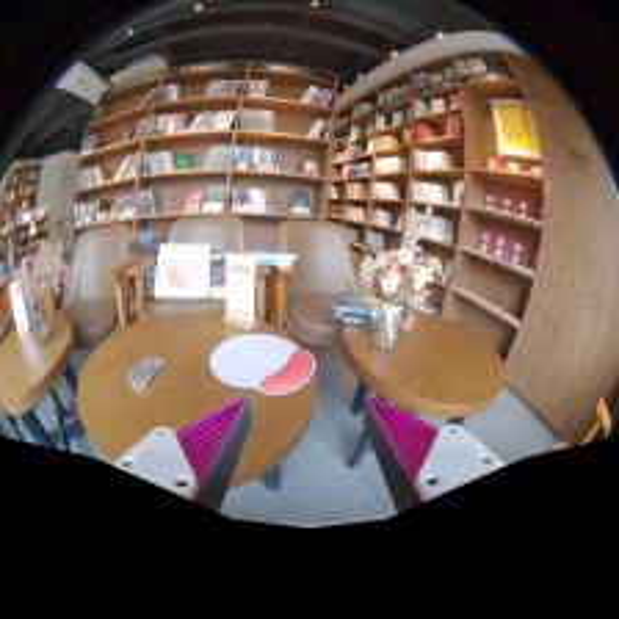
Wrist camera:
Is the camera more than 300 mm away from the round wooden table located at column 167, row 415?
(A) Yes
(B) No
(A)

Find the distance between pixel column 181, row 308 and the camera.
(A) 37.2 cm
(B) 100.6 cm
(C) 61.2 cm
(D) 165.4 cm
(B)

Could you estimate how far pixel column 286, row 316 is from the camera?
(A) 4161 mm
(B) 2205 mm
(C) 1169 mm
(C)

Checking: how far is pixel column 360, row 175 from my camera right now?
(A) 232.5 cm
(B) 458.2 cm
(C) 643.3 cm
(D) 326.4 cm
(D)

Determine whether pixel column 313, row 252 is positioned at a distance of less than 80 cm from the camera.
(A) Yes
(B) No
(B)

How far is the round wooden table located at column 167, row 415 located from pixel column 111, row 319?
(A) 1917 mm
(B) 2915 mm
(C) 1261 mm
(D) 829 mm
(D)

